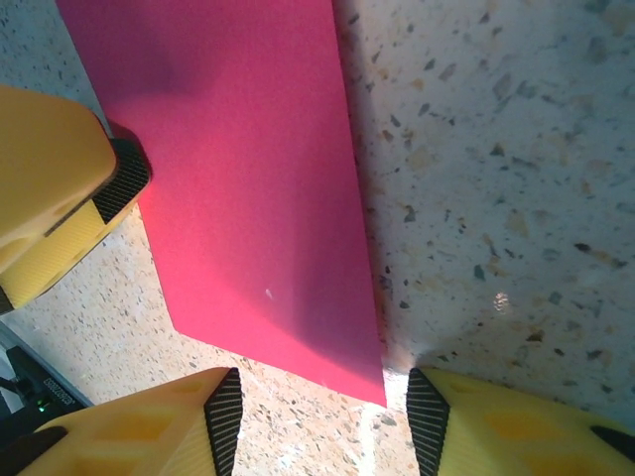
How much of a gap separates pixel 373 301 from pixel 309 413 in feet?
0.178

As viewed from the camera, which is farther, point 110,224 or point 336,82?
point 110,224

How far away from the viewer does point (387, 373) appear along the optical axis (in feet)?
0.318

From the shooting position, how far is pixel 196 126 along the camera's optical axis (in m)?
0.105

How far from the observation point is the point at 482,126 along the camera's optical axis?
0.064m

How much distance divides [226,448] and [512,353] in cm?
6.2

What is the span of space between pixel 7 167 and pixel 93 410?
0.149 feet

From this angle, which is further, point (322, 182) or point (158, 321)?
point (158, 321)

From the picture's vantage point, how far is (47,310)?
0.868ft

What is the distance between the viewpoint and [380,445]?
0.357 ft

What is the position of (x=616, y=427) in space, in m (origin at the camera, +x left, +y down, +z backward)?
(-0.049, 0.030, -0.063)

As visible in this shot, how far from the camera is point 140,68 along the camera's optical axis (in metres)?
0.110

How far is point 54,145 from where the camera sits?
74mm

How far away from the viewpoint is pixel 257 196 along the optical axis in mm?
101

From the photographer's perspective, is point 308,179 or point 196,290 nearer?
point 308,179

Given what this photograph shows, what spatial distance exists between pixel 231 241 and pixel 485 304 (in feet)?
0.233

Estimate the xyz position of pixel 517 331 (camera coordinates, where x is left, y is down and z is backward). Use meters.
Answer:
(-0.038, 0.017, -0.073)
